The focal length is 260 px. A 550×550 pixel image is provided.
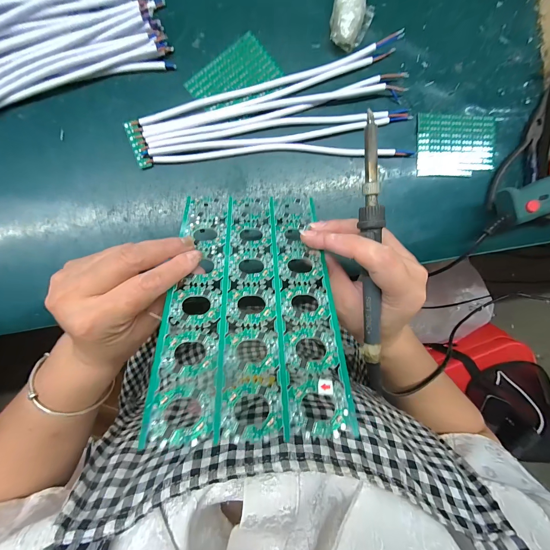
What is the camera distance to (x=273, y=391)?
0.16m

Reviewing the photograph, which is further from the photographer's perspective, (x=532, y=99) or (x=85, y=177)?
(x=532, y=99)

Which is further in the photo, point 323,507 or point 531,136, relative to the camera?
point 531,136

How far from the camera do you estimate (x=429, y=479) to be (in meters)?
0.16

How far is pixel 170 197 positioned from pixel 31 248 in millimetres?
154

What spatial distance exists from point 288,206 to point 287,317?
0.12m

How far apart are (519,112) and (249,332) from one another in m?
0.40

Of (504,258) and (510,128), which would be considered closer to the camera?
(510,128)

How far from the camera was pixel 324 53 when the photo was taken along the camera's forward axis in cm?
29.2

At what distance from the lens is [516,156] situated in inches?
12.17

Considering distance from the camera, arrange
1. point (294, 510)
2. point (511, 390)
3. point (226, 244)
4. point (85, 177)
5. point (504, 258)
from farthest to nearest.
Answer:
point (504, 258) → point (511, 390) → point (85, 177) → point (226, 244) → point (294, 510)

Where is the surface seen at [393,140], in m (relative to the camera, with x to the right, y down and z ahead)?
(0.135, -0.152, 0.299)

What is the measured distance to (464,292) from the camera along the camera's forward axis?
0.55 meters

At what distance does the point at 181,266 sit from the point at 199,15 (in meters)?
0.29

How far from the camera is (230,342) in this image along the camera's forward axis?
17.3 centimetres

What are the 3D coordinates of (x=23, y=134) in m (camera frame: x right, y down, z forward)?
(-0.255, -0.142, 0.267)

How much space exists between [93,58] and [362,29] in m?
0.29

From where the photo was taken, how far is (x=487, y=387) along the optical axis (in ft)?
1.91

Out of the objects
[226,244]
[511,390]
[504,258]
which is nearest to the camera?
[226,244]

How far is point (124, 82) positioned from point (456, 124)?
0.37 m

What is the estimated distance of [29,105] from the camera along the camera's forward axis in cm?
27.1

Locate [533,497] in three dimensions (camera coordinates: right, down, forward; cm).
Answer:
(16.3, 14.0, 16.6)

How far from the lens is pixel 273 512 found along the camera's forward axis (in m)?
0.13
